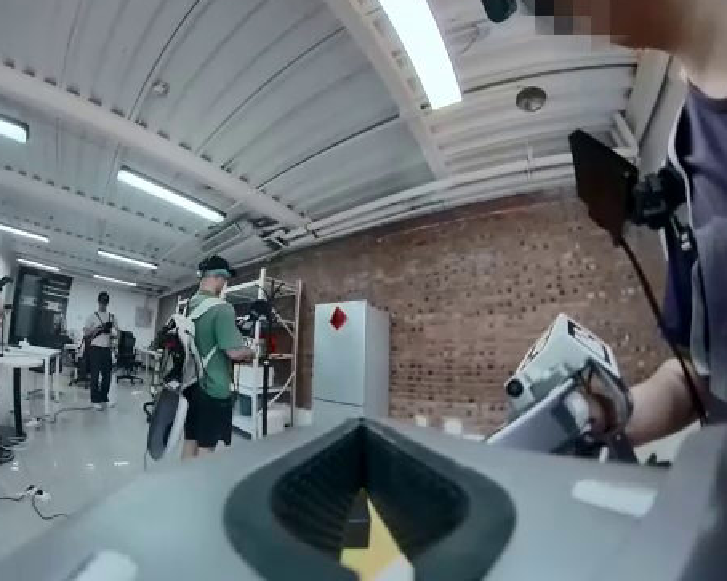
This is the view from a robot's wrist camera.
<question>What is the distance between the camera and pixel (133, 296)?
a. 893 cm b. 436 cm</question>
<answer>b.</answer>
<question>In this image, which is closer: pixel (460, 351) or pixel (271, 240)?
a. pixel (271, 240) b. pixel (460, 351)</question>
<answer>b.</answer>
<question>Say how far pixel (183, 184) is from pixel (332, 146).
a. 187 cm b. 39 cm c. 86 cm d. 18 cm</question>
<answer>a.</answer>
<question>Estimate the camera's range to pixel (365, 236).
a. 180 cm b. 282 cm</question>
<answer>b.</answer>
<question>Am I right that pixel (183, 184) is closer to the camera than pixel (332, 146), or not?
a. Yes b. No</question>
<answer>b.</answer>
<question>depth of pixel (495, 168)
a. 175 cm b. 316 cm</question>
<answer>a.</answer>
